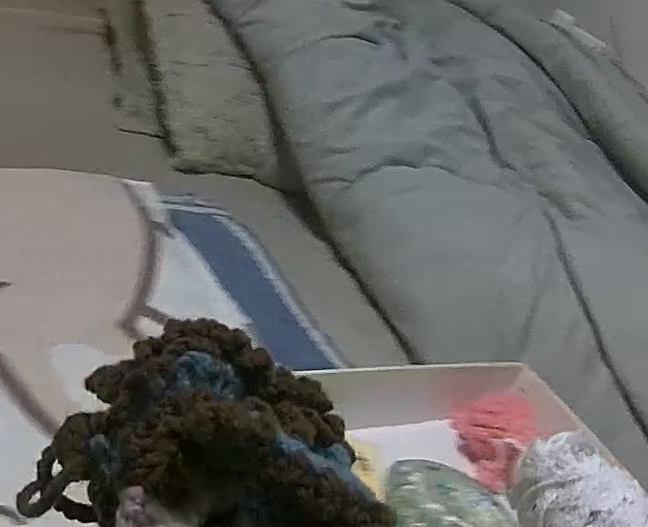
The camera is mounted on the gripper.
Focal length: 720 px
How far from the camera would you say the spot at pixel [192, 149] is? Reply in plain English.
The z-distance from the camera to the spot at pixel [192, 149] is 803 millimeters.
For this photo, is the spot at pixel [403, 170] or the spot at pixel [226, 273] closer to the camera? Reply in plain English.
For the spot at pixel [403, 170] versus the spot at pixel [226, 273], closer to the camera is the spot at pixel [226, 273].
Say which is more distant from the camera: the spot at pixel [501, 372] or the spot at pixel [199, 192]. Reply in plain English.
Given the spot at pixel [501, 372] and the spot at pixel [199, 192], the farther one from the lens is the spot at pixel [199, 192].
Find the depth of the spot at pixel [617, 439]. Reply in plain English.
The spot at pixel [617, 439] has a depth from the camera of 502 millimeters.
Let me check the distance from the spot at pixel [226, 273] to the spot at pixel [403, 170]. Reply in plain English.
Measured in 3D, the distance from the spot at pixel [226, 273] to the spot at pixel [403, 170] is 235 millimeters.
